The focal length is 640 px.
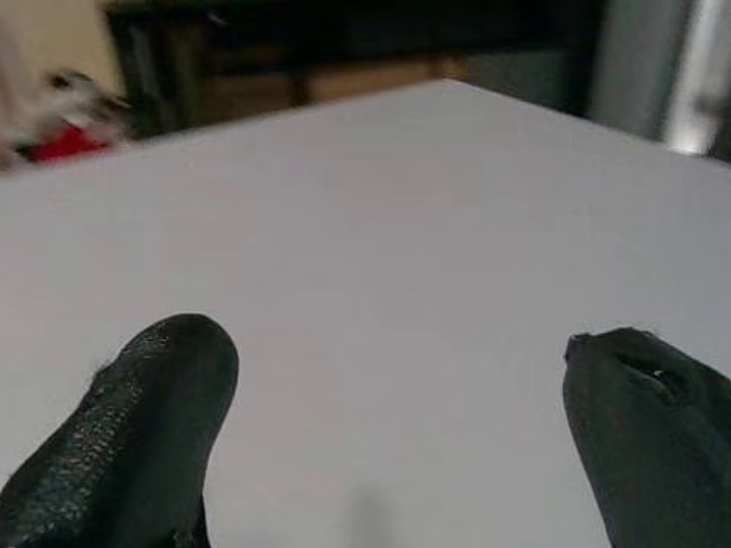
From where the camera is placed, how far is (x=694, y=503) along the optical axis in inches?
2.77

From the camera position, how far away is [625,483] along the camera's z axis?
8.4cm

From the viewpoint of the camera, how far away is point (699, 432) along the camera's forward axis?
0.071m

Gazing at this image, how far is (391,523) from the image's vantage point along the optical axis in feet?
0.685

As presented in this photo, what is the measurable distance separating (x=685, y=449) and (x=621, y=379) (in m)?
0.016

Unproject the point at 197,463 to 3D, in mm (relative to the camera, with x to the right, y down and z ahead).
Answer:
(-22, 24, 81)

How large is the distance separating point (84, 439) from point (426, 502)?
170 millimetres

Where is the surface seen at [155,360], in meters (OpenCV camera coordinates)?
(-0.026, 0.011, 0.078)

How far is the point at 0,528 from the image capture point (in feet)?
0.192

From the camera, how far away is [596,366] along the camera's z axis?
0.308 ft

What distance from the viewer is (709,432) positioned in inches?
2.76

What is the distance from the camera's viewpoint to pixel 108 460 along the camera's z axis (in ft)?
0.206

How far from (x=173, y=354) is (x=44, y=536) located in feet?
0.092

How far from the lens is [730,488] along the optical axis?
0.066 metres

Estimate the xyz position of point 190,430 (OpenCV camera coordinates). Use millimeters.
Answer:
(-21, 19, 77)
